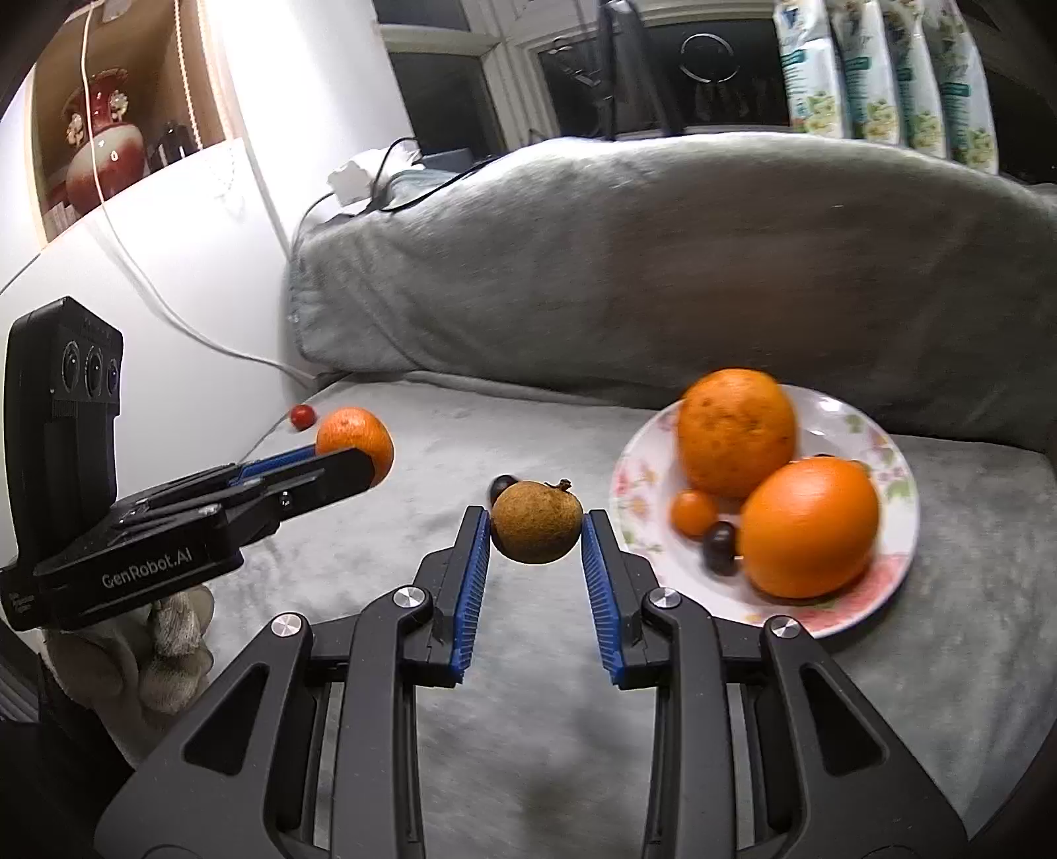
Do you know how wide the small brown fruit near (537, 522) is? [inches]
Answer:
Around 1.1 inches, I'd say.
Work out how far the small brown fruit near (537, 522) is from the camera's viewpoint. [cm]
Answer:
I'd estimate 11.3 centimeters.
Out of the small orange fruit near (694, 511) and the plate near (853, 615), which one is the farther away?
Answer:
The small orange fruit is further away.
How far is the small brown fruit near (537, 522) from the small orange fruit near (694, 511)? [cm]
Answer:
The distance is about 12.2 centimeters.
